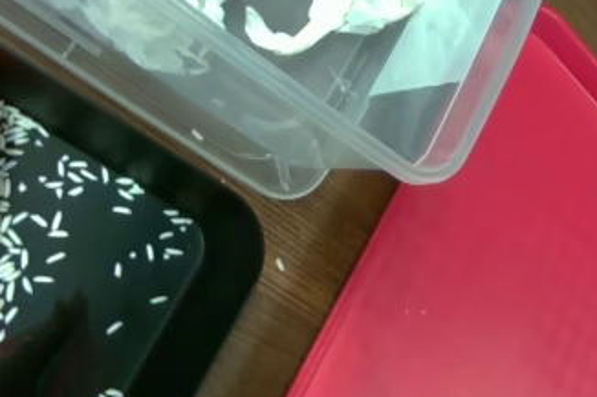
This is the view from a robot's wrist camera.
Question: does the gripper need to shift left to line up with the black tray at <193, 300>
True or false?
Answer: true

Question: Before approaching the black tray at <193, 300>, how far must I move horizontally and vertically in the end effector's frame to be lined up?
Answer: 7.6 cm to the left; 9.4 cm down

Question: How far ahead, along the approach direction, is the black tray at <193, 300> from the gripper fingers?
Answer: 11.4 cm

